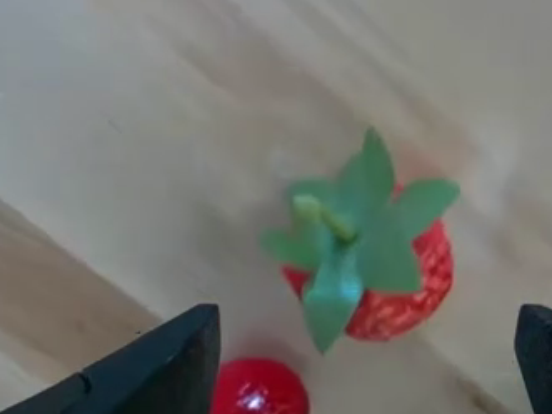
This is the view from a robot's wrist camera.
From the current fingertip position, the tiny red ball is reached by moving 0.03 m left, 0.03 m down and 0.01 m forward.
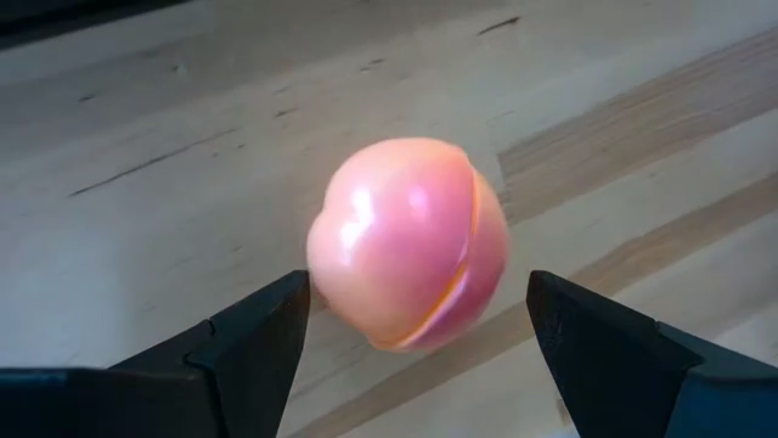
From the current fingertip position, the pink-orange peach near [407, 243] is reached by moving 0.01 m left, 0.02 m up and 0.01 m back.
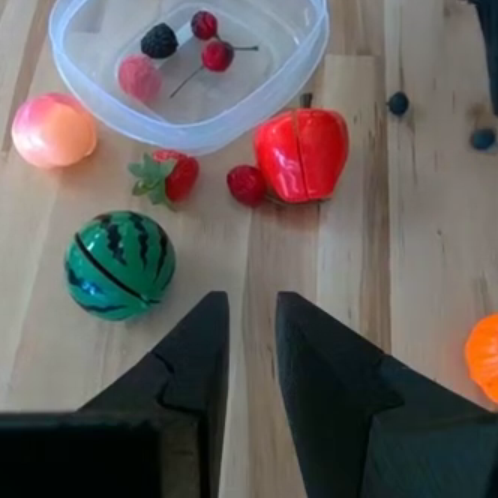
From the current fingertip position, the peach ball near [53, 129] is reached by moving 0.12 m left, 0.01 m up and 0.22 m forward.
